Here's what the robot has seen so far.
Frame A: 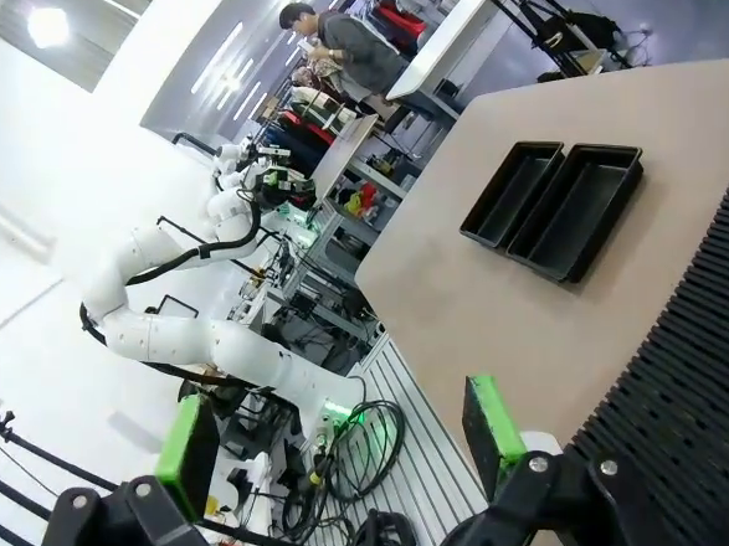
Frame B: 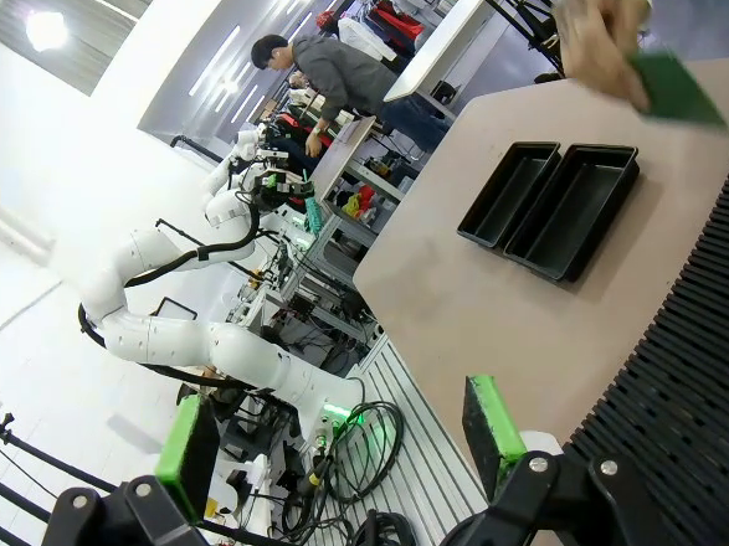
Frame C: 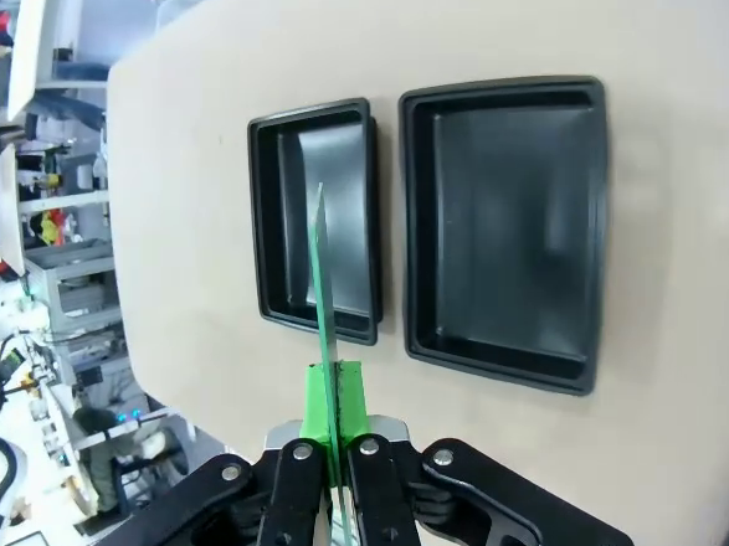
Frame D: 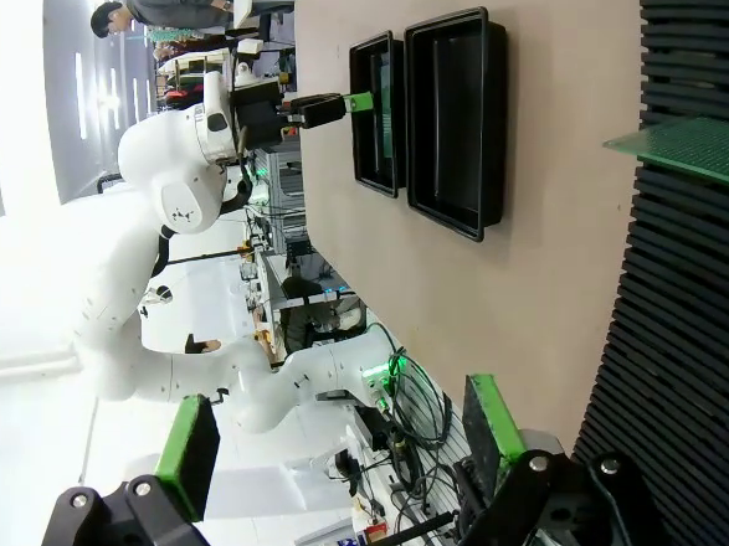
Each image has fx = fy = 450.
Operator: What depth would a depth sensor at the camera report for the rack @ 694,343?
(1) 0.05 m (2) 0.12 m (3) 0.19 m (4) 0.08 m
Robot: (3) 0.19 m
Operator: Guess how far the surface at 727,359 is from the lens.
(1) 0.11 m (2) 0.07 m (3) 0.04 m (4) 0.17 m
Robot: (4) 0.17 m
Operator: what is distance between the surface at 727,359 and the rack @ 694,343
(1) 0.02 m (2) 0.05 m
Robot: (1) 0.02 m
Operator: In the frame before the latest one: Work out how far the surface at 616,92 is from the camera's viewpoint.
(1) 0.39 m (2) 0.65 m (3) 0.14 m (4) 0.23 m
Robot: (4) 0.23 m
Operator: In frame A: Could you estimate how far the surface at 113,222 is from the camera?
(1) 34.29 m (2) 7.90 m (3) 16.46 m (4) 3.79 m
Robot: (4) 3.79 m
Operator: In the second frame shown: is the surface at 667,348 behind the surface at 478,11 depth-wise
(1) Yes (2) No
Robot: (2) No
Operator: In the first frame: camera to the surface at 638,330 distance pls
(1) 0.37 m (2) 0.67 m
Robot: (1) 0.37 m
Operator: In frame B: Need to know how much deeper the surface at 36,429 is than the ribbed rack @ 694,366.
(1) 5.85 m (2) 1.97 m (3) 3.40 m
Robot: (2) 1.97 m
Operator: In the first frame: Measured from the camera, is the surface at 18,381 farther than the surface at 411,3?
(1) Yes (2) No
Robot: (2) No
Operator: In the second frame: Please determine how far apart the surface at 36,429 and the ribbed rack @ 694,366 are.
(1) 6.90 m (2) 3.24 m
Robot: (2) 3.24 m
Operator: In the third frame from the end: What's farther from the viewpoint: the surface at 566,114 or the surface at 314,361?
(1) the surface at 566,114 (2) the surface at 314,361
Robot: (2) the surface at 314,361
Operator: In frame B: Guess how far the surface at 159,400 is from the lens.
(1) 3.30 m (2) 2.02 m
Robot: (1) 3.30 m
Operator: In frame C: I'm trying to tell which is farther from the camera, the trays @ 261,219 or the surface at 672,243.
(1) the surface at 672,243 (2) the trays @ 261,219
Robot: (2) the trays @ 261,219
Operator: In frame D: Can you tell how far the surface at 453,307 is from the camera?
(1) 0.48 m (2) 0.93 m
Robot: (1) 0.48 m
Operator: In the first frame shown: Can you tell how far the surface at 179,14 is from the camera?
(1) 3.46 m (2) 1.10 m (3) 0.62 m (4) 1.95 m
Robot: (1) 3.46 m
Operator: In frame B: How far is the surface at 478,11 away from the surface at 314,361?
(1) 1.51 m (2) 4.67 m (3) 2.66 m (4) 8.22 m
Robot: (3) 2.66 m
